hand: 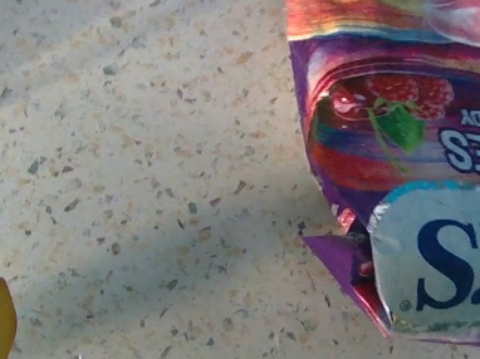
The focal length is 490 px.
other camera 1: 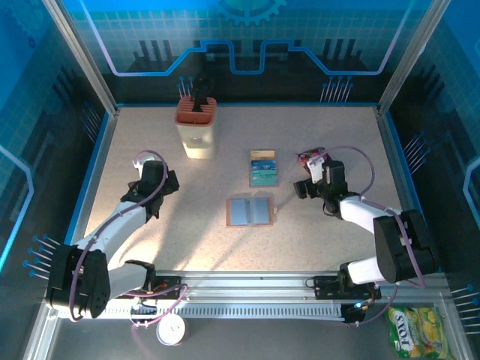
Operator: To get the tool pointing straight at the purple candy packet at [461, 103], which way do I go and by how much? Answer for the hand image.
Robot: The horizontal and vertical correction to target the purple candy packet at [461, 103] is 5.4 cm to the right and 2.0 cm up.
